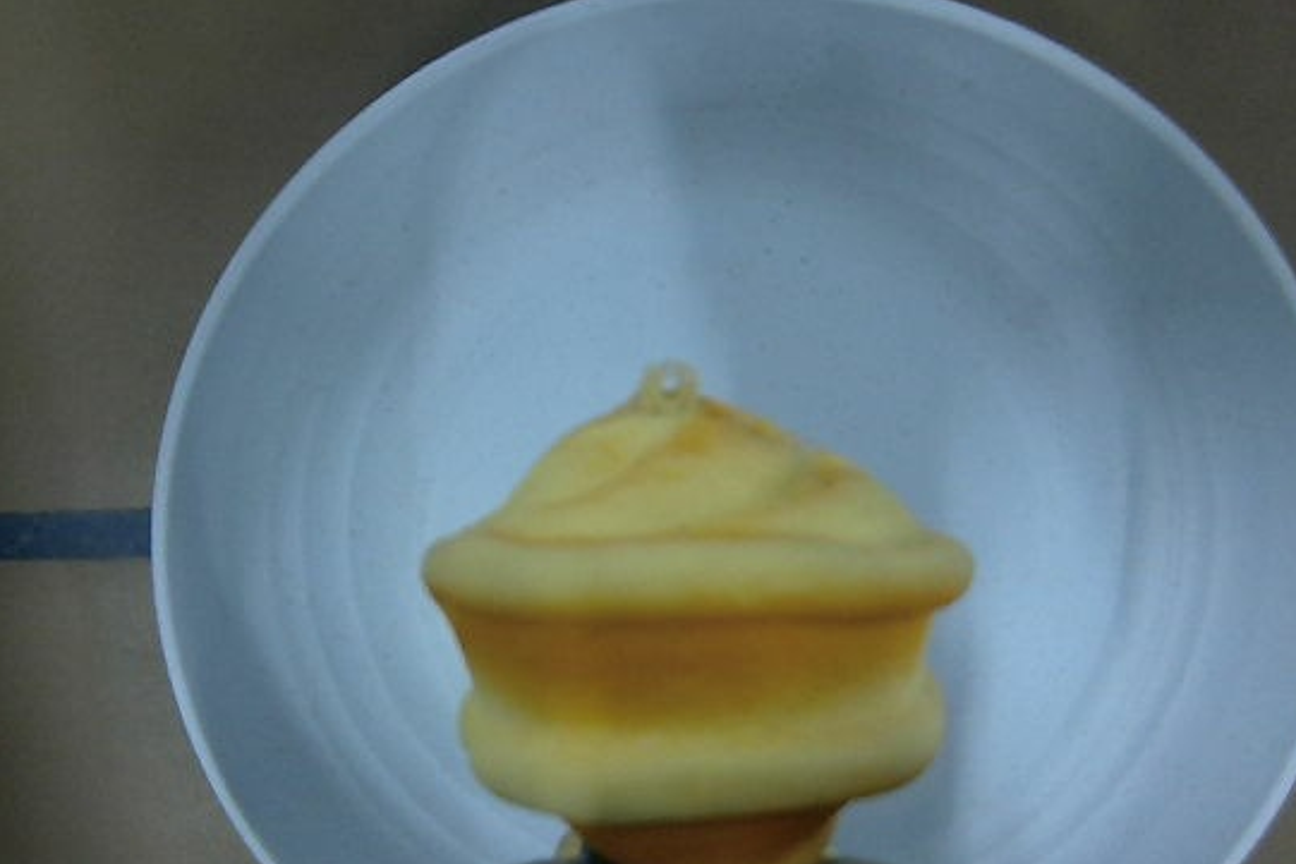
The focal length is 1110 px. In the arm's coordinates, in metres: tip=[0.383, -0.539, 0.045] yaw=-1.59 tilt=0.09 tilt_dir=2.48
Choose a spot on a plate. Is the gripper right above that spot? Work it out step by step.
Plate: at (916, 235)
Where the gripper would land: (671, 656)
Error right in the image ≈ 0.043 m
Error up in the image ≈ 0.080 m
Image right, in the arm's axes = (cos(yaw), sin(yaw)) = (cos(-1.59), sin(-1.59)) = (-0.019, -1.000)
Image up, in the arm's axes = (-sin(yaw), cos(yaw)) = (1.000, -0.019)
Move = error right · image right + error up · image up = 0.043 · (-0.019, -1.000) + 0.080 · (1.000, -0.019) = (0.079, -0.045) m
Target = tip + move = (0.383, -0.539) + (0.079, -0.045) = (0.462, -0.584) m
Length of the move = √(0.079² + (-0.045)²) = 0.091 m
Lined up (within 0.02 m)? 0.091 ≥ 0.02, so no
